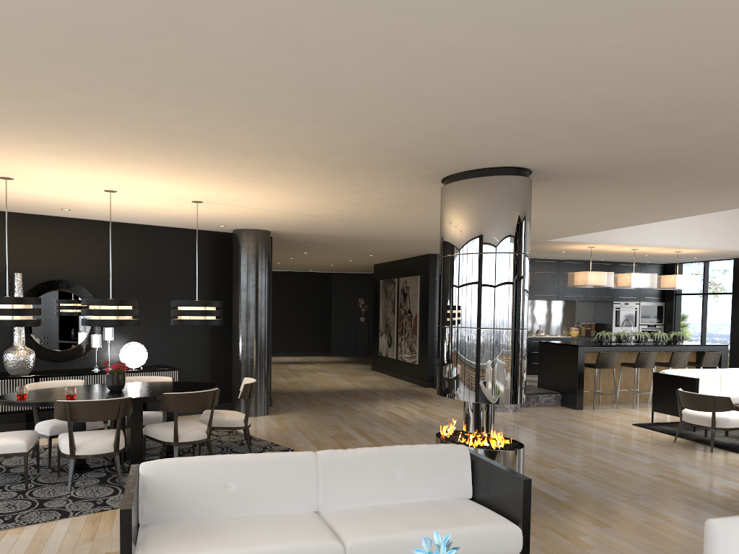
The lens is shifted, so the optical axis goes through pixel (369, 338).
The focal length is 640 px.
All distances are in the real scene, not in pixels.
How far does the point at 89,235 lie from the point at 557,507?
6702mm

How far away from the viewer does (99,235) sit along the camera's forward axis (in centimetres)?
848

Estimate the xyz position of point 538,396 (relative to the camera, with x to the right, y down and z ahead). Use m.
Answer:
(2.84, 0.98, 10.72)

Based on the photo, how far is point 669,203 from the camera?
6.43 meters

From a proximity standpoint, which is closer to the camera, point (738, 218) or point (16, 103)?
point (16, 103)

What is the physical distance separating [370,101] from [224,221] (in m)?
5.35

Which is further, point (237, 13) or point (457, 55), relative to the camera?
point (457, 55)

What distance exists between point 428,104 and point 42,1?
188 centimetres

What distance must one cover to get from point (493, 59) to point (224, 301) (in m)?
7.45

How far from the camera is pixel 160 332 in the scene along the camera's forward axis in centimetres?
907

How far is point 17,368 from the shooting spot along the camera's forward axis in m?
7.48

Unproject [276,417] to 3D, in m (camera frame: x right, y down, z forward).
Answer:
(-1.36, 1.16, 9.34)

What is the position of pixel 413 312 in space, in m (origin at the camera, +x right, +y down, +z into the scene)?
(0.95, -0.54, 13.64)

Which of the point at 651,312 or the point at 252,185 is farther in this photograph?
the point at 651,312

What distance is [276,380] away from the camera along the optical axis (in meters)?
13.9

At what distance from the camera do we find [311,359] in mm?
19424

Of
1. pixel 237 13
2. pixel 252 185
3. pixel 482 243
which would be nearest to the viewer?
pixel 237 13

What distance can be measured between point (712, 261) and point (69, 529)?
525 inches

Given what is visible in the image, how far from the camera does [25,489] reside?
5505 mm

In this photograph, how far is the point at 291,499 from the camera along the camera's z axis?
3.56 metres

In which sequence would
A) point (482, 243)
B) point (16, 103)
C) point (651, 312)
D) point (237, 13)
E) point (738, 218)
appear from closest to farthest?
point (237, 13) → point (16, 103) → point (482, 243) → point (738, 218) → point (651, 312)

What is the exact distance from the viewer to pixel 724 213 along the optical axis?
11.2 meters

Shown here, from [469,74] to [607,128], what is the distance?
1272 mm
